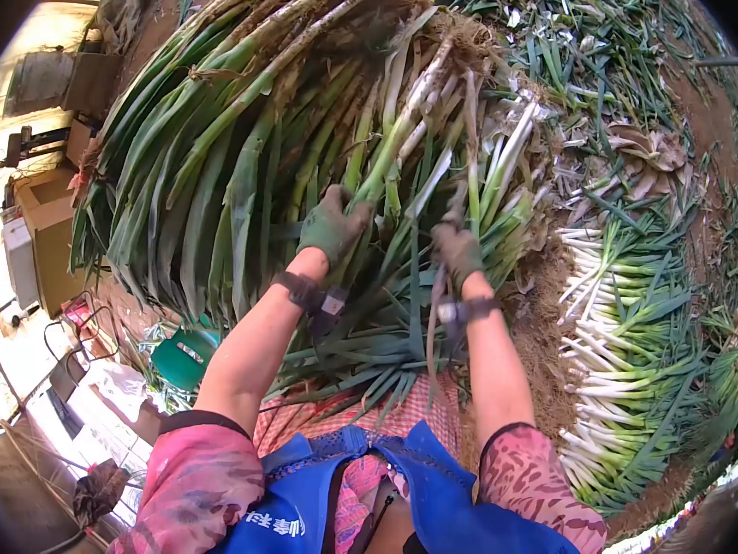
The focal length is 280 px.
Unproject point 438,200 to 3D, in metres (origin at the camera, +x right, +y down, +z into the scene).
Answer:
(0.151, -0.166, 0.586)

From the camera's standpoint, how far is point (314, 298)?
0.356 metres

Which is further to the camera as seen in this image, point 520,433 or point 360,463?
point 520,433

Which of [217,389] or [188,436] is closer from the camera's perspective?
[188,436]

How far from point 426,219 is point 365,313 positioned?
237mm

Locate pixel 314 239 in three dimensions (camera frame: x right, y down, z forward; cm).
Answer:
(-7.2, -4.9, 36.9)

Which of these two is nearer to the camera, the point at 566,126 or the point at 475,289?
the point at 475,289

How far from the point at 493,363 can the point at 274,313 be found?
0.302 meters

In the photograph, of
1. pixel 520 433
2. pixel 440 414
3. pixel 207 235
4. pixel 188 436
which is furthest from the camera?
pixel 440 414

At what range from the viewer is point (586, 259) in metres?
0.892

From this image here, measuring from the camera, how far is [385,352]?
22.44 inches

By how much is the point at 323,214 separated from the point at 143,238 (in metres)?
0.335

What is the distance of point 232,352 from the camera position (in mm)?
281

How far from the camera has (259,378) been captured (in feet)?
0.990

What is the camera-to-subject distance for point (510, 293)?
1.094 metres

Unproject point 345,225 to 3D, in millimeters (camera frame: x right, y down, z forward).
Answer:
(-32, -70, 379)

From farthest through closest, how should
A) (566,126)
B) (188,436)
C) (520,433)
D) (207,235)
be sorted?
(566,126)
(207,235)
(520,433)
(188,436)

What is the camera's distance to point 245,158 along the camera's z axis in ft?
1.185

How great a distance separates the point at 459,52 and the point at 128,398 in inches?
102.63

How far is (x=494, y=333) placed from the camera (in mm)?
382

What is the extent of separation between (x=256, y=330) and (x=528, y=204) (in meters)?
0.692

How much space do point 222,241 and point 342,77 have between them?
1.186 ft

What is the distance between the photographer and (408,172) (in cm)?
52.9
